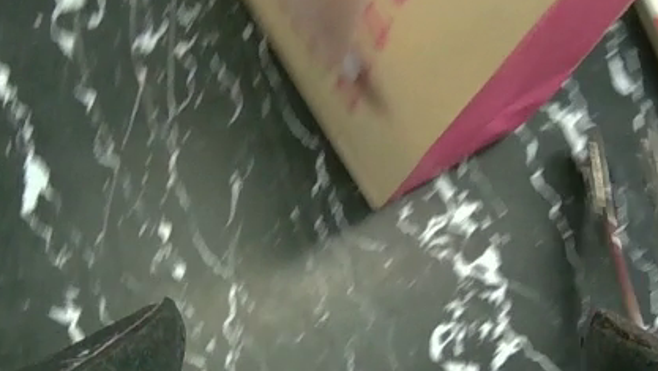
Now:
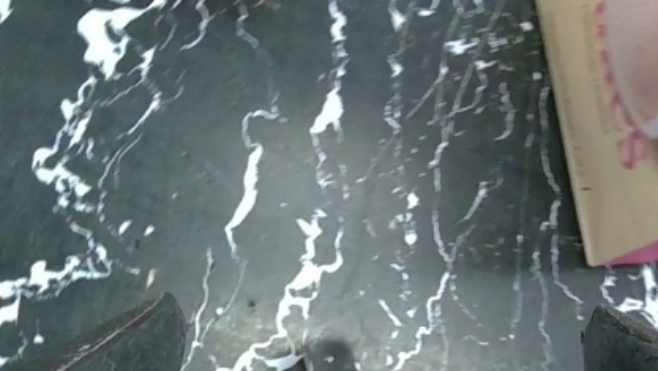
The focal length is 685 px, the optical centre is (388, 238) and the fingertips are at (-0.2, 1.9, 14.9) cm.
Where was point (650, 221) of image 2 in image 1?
[397, 156]
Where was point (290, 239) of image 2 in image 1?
[50, 337]
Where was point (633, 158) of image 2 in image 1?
[350, 103]
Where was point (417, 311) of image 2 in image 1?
[216, 341]
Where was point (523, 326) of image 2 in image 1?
[331, 301]
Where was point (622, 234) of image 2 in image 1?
[383, 173]
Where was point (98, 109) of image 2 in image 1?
out of view
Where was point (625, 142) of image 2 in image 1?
[337, 88]
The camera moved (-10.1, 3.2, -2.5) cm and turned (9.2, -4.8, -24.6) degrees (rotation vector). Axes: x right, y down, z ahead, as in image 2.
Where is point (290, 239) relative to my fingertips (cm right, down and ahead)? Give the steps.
Match in image 1: (50, 337)
Lens distortion: small
With the camera's turn undone = (50, 337) rotated by (-9.2, 4.8, 24.6) degrees = (79, 306)
Shift in x = 79 - 290 = -211 px
Pixels from centre = 79 - 388 = -309 px
Depth = (focal length * move right - pixels from centre * move ahead) / shift = (685 * (-10.1) - (-309) * (-2.5)) / (-211) = (-6918.5 - 772.5) / (-211) = -7691 / (-211) = 36.5 cm
Right of the camera = (x - centre x) * depth / focal length = (290 - 388) * 36.5 / 685 = -5.2 cm
Down from the camera = (y - centre y) * depth / focal length = (239 - 238) * 36.5 / 685 = 0.1 cm
From the fingertips = (right, down, depth) - fingertips = (-5.2, 0.1, 36.5) - (-0.2, 1.9, 14.9) = (-5.0, -1.8, 21.6) cm
Between the fingers? no
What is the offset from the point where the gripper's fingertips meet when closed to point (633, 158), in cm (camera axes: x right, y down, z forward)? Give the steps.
Match in image 1: (350, 103)
Lens distortion: small
With the camera's turn undone = (350, 103) rotated by (-9.2, 4.8, 24.6) degrees = (442, 220)
Shift in x = 442 - 633 = -191 px
Pixels from centre = 442 - 388 = 54 px
Depth = (focal length * move right - pixels from centre * move ahead) / shift = (685 * (-10.1) - 54 * (-2.5)) / (-191) = (-6918.5 - (-135)) / (-191) = -6783.5 / (-191) = 35.5 cm
Right of the camera = (x - centre x) * depth / focal length = (633 - 388) * 35.5 / 685 = 12.7 cm
Down from the camera = (y - centre y) * depth / focal length = (158 - 238) * 35.5 / 685 = -4.1 cm
From the fingertips = (right, down, depth) - fingertips = (12.7, -4.1, 35.5) - (-0.2, 1.9, 14.9) = (12.9, -6.0, 20.6) cm
Between the fingers? no
